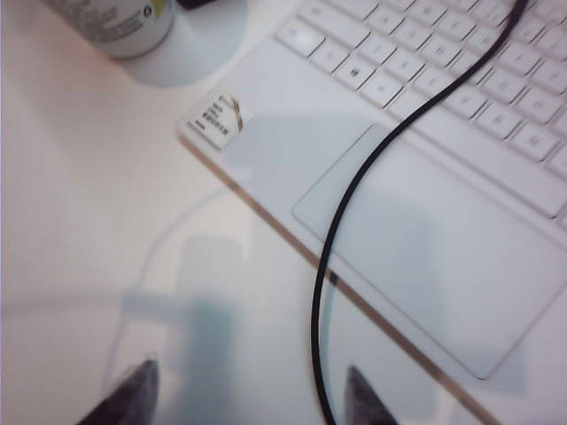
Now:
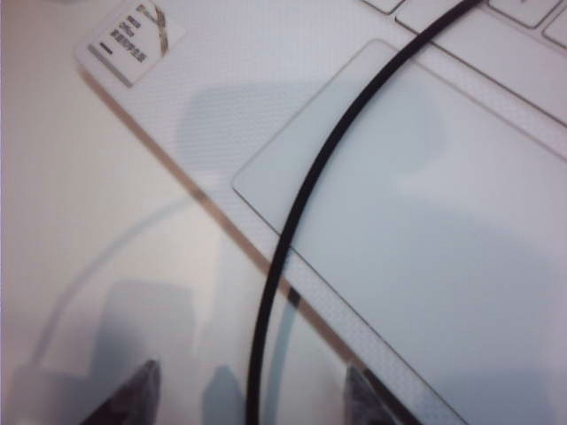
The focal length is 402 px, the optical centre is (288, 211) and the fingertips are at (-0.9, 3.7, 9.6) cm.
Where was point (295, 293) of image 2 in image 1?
[334, 275]
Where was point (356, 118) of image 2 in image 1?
[366, 172]
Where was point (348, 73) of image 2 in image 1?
[359, 145]
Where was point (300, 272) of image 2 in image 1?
[338, 263]
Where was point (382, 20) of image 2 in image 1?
[378, 112]
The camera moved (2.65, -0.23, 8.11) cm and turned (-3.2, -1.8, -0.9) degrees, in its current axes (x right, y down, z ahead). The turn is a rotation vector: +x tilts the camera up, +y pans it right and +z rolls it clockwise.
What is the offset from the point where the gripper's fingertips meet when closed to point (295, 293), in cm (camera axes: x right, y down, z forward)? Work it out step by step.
Match in image 1: (334, 275)
Lens distortion: small
Corrected for the turn = (334, 275) rotated by (3.2, 1.8, 0.9) degrees = (346, 253)
Parallax in x = 346 − 295 = 51 px
Pixels from centre = 346 − 288 = 58 px
Depth = (focal length × move right − pixels from centre × move ahead) ÷ parallax = (402 × 2.65 − 58 × 8.11) ÷ 51 = (1065.3 − 470.38) ÷ 51 = 594.92 ÷ 51 = 11.7 cm
Right of the camera = (x − centre x) × depth ÷ focal length = (295 − 288) × 11.7 ÷ 402 = 0.2 cm
Down from the camera = (y − centre y) × depth ÷ focal length = (293 − 211) × 11.7 ÷ 402 = 2.4 cm
From the fingertips = (right, down, depth) − fingertips = (0.2, 2.4, 11.7) − (-0.9, 3.7, 9.6) = (1.1, -1.3, 2.1) cm
Would the fingertips close on that exact spot? no
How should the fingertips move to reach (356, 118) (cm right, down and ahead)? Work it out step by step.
Match in image 1: (366, 172)
Lens distortion: small
Corrected for the turn = (366, 172) rotated by (3.2, 1.8, 0.9) degrees = (381, 150)
Parallax in y = 150 − 118 = 32 px
Pixels from centre = 150 − 211 = -61 px
Depth = (focal length × move down − pixels from centre × move ahead) ÷ parallax = (402 × (-0.23) − (-61) × 8.11) ÷ 32 = (-92.46 − (-494.71)) ÷ 32 = 402.25 ÷ 32 = 12.6 cm
Right of the camera = (x − centre x) × depth ÷ focal length = (356 − 288) × 12.6 ÷ 402 = 2.1 cm
Down from the camera = (y − centre y) × depth ÷ focal length = (118 − 211) × 12.6 ÷ 402 = -2.9 cm
From the fingertips = (right, down, depth) − fingertips = (2.1, -2.9, 12.6) − (-0.9, 3.7, 9.6) = (3.0, -6.6, 3.0) cm
Would the fingertips close on that exact spot? no
